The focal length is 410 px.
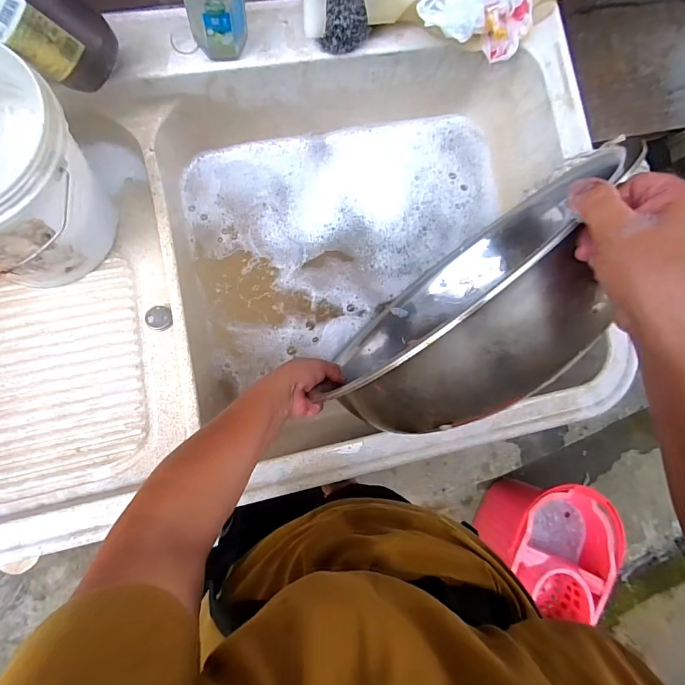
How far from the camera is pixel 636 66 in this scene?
4.250ft

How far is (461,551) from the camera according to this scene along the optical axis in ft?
1.021

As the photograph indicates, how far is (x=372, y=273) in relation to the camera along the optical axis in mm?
680

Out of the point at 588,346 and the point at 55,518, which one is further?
the point at 55,518

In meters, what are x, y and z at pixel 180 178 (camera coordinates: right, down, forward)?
(-0.256, -0.259, 0.637)

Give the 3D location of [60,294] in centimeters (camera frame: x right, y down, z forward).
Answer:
(-38.1, -6.6, 53.8)

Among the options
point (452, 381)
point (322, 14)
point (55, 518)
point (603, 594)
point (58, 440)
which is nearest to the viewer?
point (452, 381)

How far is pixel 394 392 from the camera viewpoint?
35.7 cm

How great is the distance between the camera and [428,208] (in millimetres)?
695

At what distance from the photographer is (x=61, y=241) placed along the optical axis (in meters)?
0.473

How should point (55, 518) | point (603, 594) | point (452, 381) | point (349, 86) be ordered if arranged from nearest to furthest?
point (452, 381)
point (55, 518)
point (349, 86)
point (603, 594)

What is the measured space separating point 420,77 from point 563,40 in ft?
0.620

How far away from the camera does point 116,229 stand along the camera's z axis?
571 mm

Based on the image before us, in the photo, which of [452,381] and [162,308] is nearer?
[452,381]

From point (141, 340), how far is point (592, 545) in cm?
128.6

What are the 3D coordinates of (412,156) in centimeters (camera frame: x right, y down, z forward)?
(11.5, -31.3, 69.4)

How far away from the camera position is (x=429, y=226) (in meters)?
0.696

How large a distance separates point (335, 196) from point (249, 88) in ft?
0.658

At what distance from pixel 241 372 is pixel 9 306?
1.048ft

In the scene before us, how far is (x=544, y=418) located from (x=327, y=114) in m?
0.540

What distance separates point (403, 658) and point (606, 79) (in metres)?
1.629

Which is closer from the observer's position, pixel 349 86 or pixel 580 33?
pixel 349 86

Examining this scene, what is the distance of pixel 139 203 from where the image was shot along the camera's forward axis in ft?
1.878
